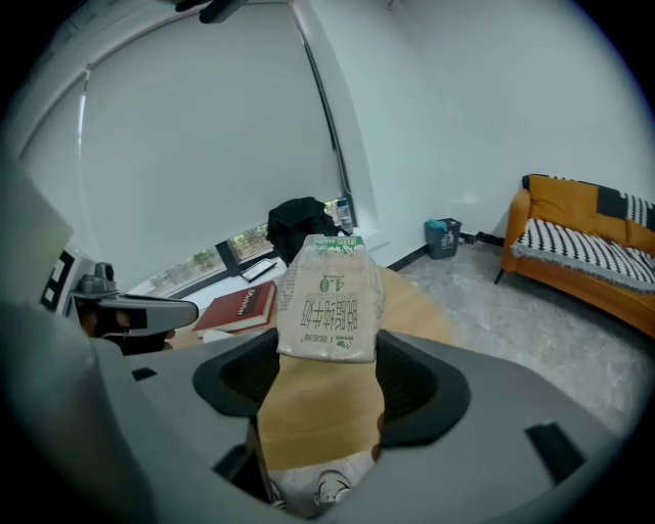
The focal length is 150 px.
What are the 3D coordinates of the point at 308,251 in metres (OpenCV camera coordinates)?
(-0.016, -0.006, 0.113)

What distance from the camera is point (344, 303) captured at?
9.1cm

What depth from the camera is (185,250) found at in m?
0.686

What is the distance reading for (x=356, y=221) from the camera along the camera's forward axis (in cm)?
114.1

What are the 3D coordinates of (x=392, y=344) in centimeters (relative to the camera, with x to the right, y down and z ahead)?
(3.0, 4.1, 6.6)

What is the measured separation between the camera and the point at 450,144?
1.002 m

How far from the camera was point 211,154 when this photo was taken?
614 millimetres

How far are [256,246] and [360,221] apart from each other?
0.760 m

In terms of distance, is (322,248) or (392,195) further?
(392,195)

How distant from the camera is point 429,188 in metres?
1.054

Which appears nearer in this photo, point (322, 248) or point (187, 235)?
point (322, 248)

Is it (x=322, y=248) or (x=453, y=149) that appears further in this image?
(x=453, y=149)

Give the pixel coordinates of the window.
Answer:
(195, 268)

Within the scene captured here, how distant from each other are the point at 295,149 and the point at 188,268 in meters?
1.045

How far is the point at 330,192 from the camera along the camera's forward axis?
101.8 centimetres

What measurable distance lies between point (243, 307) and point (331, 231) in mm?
575

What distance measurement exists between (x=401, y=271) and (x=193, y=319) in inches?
48.82

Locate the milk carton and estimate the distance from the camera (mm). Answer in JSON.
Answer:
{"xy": [330, 296], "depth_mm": 94}

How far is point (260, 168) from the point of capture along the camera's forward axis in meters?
0.767
